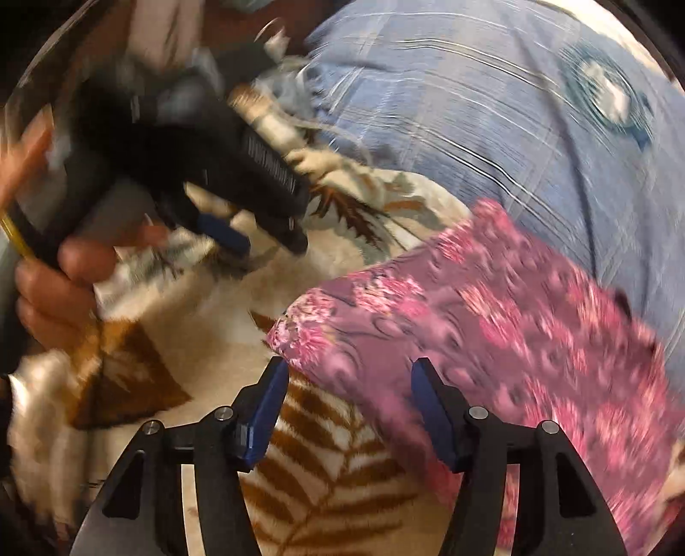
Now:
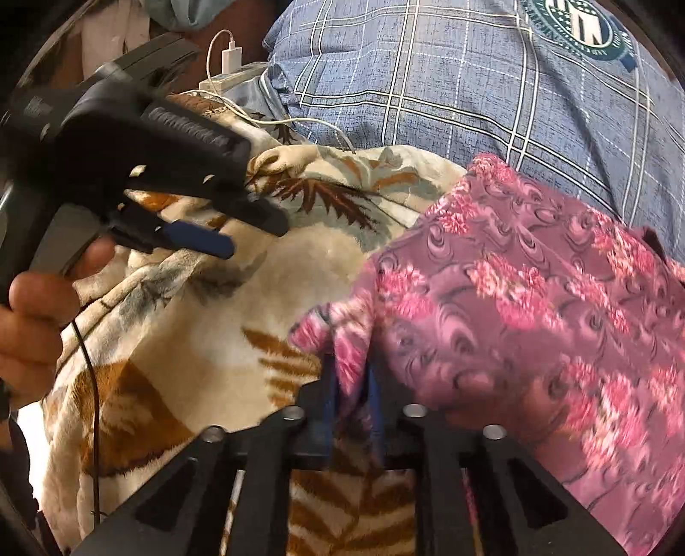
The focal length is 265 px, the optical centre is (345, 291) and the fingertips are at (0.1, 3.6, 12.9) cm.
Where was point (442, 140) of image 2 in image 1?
[453, 177]
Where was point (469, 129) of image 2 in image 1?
[480, 173]
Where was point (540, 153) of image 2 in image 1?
[538, 208]
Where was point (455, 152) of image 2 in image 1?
[462, 190]
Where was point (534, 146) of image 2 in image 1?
[534, 201]
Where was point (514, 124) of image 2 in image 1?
[522, 177]
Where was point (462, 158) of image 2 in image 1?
[466, 197]
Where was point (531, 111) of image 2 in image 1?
[540, 169]
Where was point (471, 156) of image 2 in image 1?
[475, 197]
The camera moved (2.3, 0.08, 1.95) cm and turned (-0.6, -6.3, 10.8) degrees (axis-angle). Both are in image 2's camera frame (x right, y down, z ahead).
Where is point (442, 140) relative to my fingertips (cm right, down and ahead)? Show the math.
Match in image 1: (453, 177)
Lens distortion: too large to triangulate
Depth ~ 22.2 cm
Right of the camera ~ 9.8 cm
Down from the camera ~ -15.2 cm
From the fingertips = (right, down, depth) - fingertips = (9.8, -15.2, 22.2) - (0.1, 3.6, 12.9) = (9.7, -18.8, 9.3) cm
Is that point where the fingertips would close? no
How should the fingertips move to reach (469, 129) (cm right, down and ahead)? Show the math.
Match in image 1: (480, 173)
Lens distortion: too large to triangulate
Depth ~ 20.2 cm
Right of the camera ~ 12.2 cm
Down from the camera ~ -15.9 cm
From the fingertips = (right, down, depth) - fingertips = (12.2, -15.9, 20.2) - (0.1, 3.6, 12.9) = (12.1, -19.5, 7.3) cm
Is that point where the fingertips would close? no
